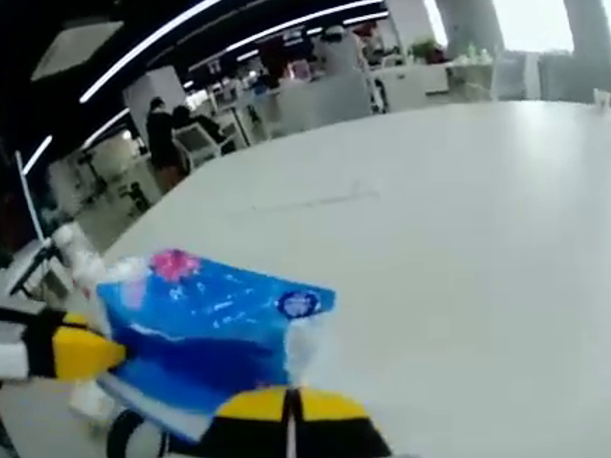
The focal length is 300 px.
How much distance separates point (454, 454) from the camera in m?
0.13

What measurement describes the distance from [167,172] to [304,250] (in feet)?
11.98

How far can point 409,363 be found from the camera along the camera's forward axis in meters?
0.21

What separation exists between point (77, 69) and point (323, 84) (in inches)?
166.82

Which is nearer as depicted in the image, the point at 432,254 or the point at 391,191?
the point at 432,254

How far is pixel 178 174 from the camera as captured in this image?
350.6cm

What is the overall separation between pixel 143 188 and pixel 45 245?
413.1cm

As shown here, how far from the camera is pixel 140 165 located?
387.7 centimetres

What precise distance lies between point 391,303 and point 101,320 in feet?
0.81

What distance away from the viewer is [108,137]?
4918 mm

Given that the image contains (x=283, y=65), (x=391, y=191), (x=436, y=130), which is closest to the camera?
(x=391, y=191)

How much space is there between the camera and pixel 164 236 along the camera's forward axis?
629 mm

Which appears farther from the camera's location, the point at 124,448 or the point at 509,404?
the point at 124,448

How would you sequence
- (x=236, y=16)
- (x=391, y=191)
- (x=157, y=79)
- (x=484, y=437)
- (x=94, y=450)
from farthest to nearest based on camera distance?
(x=157, y=79) > (x=236, y=16) > (x=391, y=191) > (x=94, y=450) > (x=484, y=437)

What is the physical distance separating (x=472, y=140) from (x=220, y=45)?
6000 mm

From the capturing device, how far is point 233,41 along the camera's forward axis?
486.3cm

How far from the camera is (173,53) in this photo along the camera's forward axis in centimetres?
461.7

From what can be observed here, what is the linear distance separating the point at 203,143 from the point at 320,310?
9.815 ft

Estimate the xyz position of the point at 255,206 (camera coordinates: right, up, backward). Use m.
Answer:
(-0.098, 0.045, -0.578)

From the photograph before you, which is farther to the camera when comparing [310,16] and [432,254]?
[310,16]

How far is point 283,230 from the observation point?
1.497ft

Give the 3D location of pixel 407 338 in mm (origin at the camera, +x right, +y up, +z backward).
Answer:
(88, -91, -228)

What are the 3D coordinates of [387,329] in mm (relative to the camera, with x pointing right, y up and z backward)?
(74, -88, -243)
